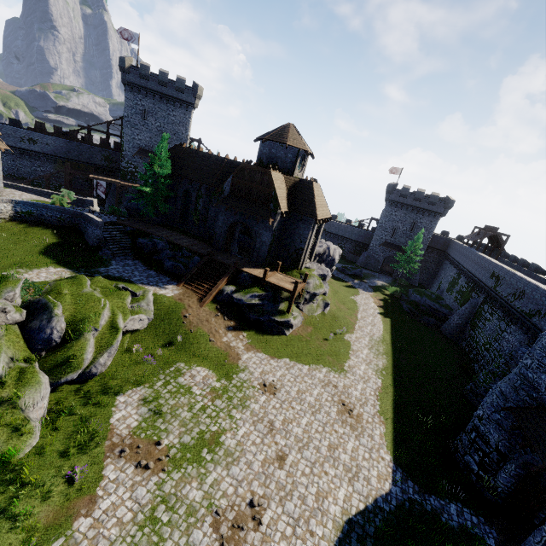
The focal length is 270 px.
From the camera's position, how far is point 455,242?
4931 centimetres

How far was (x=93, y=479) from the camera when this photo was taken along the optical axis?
10852 millimetres

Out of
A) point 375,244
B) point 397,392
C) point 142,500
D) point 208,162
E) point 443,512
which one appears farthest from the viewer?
point 375,244

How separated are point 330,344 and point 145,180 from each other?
26638 millimetres

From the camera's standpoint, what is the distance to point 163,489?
1118 centimetres

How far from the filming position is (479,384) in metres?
22.4

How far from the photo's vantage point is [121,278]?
874 inches

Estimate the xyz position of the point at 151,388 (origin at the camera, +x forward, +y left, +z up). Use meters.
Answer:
(15.58, 6.94, -6.60)

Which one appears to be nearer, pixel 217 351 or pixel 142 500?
pixel 142 500

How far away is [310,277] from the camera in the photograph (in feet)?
92.5

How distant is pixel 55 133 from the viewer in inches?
1645

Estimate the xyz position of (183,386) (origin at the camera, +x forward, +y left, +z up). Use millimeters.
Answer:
(16219, 5296, -6766)

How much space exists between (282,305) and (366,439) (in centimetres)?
1201

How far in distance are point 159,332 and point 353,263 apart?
46.8m

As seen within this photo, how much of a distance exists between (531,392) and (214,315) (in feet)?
65.7

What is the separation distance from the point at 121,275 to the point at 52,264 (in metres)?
4.88

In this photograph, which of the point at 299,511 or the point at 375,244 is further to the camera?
the point at 375,244

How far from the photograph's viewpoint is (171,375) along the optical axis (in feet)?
55.0

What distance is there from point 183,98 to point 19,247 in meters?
33.8

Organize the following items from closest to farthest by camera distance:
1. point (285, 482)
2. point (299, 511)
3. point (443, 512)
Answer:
point (299, 511) → point (285, 482) → point (443, 512)

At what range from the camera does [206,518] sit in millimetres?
10648

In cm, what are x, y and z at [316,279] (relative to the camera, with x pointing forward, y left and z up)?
(2841, -448, -67)
